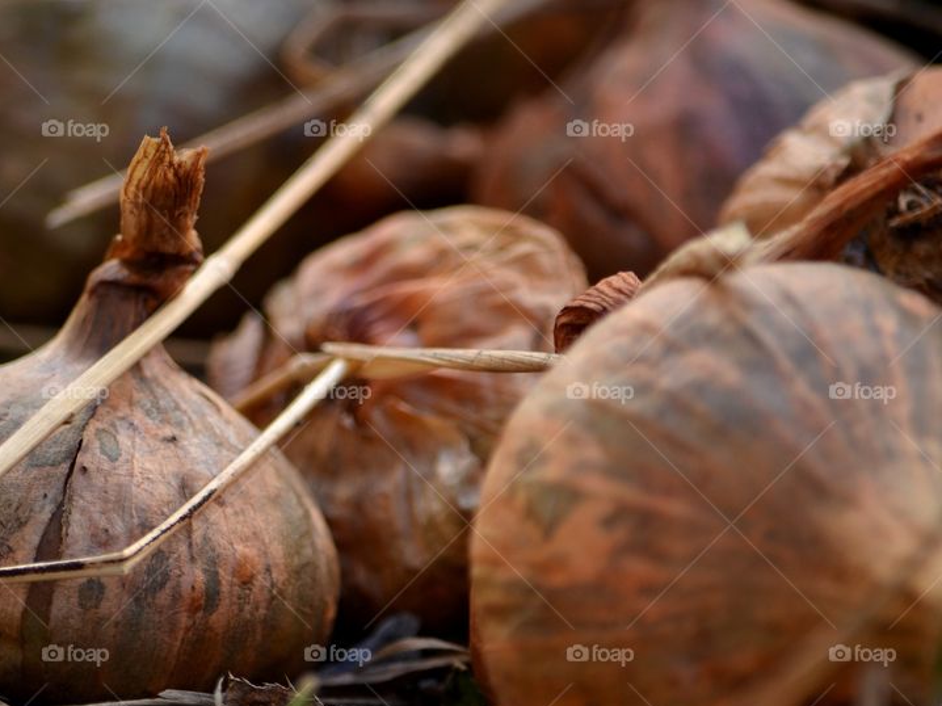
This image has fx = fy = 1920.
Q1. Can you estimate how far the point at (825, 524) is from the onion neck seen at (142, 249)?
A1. Looks like 10.0 centimetres.

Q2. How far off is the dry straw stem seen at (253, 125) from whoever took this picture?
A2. Its depth is about 31.5 centimetres.

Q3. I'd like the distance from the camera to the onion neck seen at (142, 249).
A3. The camera is 25.2 centimetres from the onion neck seen at (142, 249).

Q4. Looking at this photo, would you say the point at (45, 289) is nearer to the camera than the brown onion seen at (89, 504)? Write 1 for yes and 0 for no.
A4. 0

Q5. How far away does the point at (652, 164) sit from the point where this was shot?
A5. The point at (652, 164) sits about 31.5 centimetres away.

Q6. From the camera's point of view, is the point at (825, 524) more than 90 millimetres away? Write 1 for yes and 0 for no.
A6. 1

